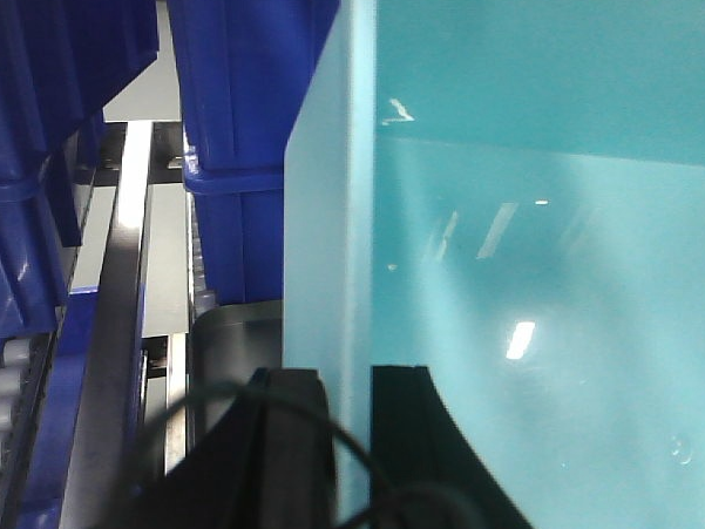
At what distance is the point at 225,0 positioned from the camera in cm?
40.1

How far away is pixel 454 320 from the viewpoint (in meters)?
0.219

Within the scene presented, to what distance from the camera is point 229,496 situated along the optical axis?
0.075m

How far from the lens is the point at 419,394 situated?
0.100 m

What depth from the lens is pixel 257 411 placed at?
3.94 inches

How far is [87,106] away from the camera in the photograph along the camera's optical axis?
0.532 m

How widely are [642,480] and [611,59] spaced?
166mm

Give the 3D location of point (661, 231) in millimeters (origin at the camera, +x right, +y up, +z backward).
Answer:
(124, 13, -239)

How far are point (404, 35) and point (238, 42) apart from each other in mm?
233

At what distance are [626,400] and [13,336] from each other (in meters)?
0.529

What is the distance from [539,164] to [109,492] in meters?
0.353

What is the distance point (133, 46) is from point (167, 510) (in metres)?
0.729

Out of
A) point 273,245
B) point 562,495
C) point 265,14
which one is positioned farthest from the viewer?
point 273,245

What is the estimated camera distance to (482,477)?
8.2cm

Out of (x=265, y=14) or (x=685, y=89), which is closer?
(x=685, y=89)

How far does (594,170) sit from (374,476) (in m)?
0.201

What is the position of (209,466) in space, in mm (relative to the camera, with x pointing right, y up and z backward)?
(-20, -29, -83)

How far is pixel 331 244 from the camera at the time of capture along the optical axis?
140 millimetres

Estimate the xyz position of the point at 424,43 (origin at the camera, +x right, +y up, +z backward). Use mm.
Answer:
(29, 90, -235)

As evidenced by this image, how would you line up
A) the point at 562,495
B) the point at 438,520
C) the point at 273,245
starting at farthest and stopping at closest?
the point at 273,245, the point at 562,495, the point at 438,520

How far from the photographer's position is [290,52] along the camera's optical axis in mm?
433

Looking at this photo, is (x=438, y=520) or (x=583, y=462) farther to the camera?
(x=583, y=462)

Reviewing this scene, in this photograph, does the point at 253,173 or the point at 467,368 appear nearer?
the point at 467,368
